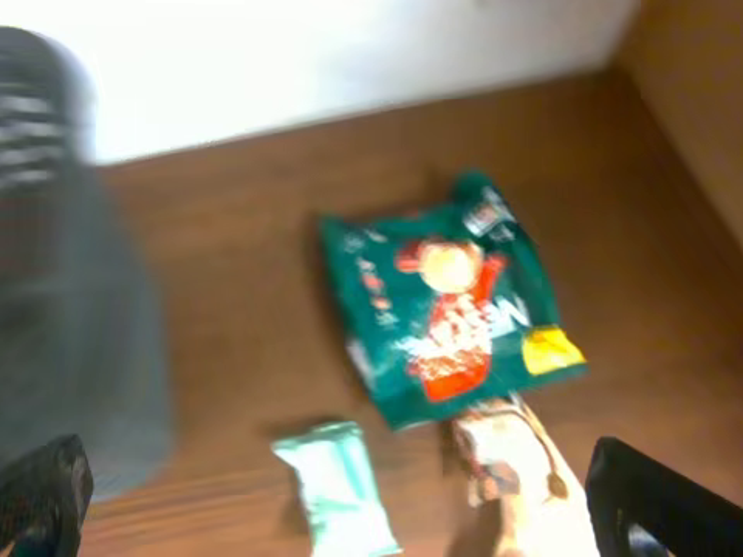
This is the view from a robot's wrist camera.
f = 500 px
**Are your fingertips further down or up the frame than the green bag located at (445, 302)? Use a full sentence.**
The fingertips are further down in the frame.

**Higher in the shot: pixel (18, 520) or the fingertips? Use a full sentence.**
In the shot, the fingertips appear higher than pixel (18, 520).

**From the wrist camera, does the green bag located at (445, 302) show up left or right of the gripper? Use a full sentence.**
To bring the tool in line with the green bag located at (445, 302), nudge it right.

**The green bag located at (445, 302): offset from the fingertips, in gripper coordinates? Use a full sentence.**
Using the gripper's own axes, the move from the fingertips to the green bag located at (445, 302) is 0.092 m to the right, 0.137 m down and 0.328 m forward.

